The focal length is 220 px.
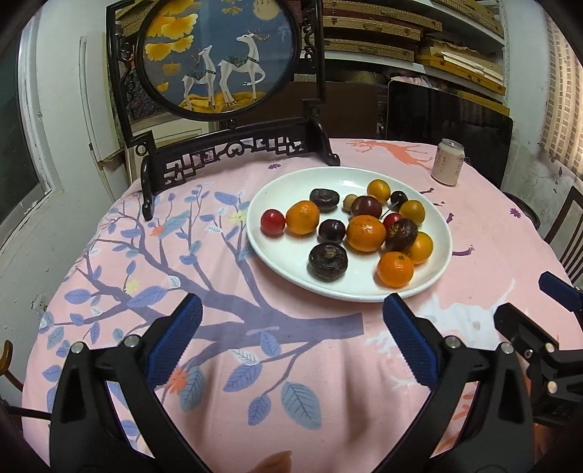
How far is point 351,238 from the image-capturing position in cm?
23.7

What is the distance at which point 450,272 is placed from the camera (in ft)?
0.726

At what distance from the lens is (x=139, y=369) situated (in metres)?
0.050

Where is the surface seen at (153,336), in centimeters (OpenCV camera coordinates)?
(-5.5, 4.2, 6.9)

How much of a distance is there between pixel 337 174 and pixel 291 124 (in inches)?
6.36

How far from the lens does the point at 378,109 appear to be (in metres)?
0.988

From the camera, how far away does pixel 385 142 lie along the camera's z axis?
0.567 metres

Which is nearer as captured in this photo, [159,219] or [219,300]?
[219,300]

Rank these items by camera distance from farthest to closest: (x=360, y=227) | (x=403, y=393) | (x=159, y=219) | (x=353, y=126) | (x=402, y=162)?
(x=353, y=126) > (x=402, y=162) > (x=159, y=219) > (x=360, y=227) > (x=403, y=393)

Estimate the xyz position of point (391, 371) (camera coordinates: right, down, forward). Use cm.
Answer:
(8.4, 11.8, 14.8)

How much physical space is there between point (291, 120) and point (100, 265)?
442 millimetres

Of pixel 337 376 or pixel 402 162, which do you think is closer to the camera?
pixel 337 376

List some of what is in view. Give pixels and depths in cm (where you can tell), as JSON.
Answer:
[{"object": "white oval plate", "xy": [277, 255]}, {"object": "pale drink can", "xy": [447, 162], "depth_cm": 36.1}]

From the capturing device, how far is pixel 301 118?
16.90 inches

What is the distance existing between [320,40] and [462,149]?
14.38 inches

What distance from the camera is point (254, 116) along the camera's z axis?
104.2cm

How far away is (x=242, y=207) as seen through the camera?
0.337 meters

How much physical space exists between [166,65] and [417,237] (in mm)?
447
